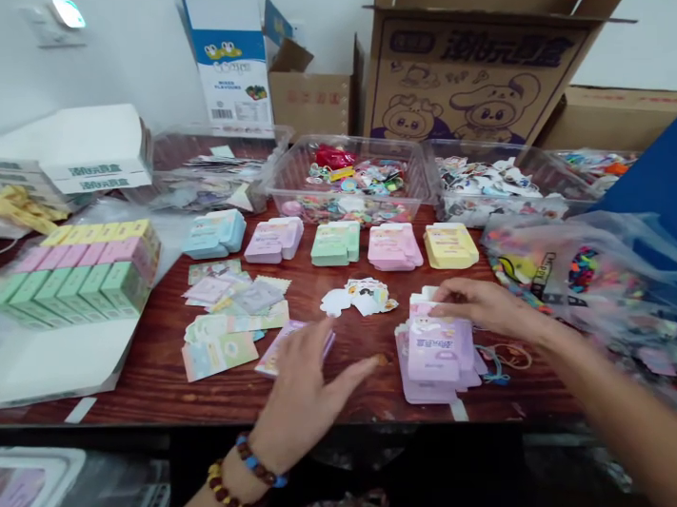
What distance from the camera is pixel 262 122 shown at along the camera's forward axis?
1038 millimetres

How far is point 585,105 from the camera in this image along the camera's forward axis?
84.6 centimetres

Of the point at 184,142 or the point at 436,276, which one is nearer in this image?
the point at 436,276

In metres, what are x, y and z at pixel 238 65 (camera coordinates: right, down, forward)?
(-0.307, -0.773, 0.927)

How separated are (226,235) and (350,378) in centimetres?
42.2

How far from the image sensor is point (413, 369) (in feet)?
1.17

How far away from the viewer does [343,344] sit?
44.0cm

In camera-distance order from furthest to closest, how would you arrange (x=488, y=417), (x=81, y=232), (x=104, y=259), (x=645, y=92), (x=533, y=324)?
(x=645, y=92)
(x=81, y=232)
(x=104, y=259)
(x=488, y=417)
(x=533, y=324)

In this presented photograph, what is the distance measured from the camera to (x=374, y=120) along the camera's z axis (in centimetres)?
94.5

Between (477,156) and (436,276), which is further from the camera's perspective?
(477,156)

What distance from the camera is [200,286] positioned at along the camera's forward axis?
530mm

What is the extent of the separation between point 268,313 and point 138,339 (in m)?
0.19

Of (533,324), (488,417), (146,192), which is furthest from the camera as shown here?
(146,192)

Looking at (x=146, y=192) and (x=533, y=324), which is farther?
(x=146, y=192)

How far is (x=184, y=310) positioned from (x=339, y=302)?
0.25 meters

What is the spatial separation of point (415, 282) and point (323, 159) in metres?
0.60

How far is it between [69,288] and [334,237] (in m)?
0.40

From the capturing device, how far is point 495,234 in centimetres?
62.8

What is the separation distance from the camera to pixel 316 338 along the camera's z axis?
294 mm

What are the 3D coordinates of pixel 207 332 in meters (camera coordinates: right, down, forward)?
(-0.191, 0.155, 0.452)

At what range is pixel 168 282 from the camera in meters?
0.55

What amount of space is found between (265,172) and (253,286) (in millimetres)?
335

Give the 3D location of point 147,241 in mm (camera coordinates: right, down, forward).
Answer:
(-325, -27, 526)
